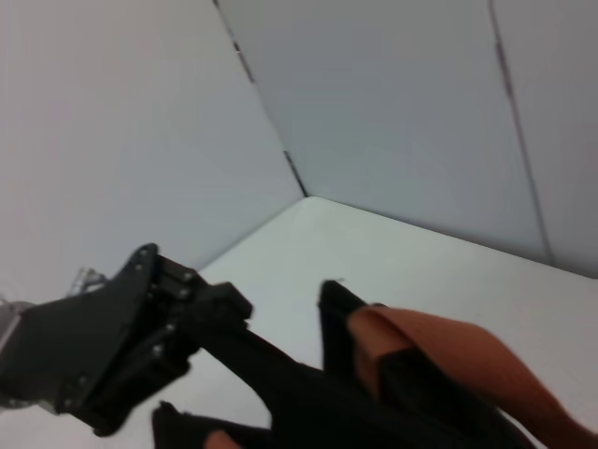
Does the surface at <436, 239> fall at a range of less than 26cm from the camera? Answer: No.
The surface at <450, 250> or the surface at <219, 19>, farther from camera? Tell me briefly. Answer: It would be the surface at <219, 19>.
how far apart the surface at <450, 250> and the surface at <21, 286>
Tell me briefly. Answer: About 50.4cm apart.
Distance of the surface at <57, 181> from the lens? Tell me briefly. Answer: 68.2cm or so.
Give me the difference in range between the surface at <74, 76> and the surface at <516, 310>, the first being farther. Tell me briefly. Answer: Approximately 17.8cm.
